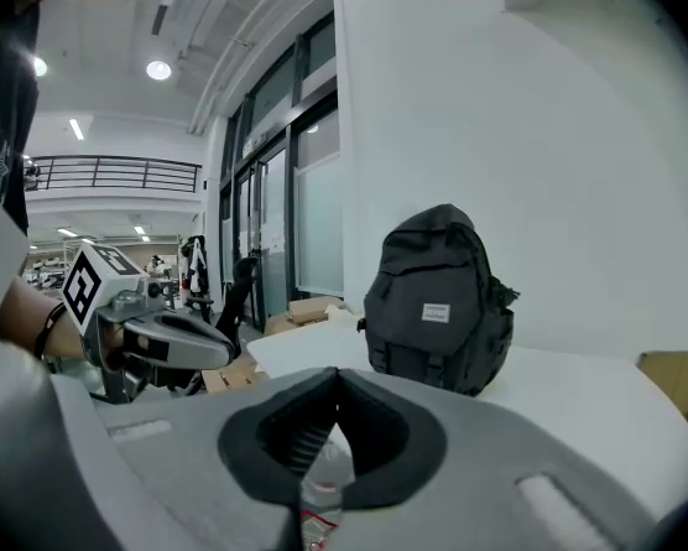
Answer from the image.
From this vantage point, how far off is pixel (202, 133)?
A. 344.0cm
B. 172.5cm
A
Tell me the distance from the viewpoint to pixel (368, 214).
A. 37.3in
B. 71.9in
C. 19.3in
A
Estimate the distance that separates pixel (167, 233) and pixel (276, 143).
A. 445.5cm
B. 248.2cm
A
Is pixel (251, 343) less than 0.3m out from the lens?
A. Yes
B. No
B
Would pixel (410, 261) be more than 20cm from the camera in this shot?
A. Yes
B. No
A
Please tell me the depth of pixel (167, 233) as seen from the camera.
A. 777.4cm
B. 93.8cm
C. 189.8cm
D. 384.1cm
D
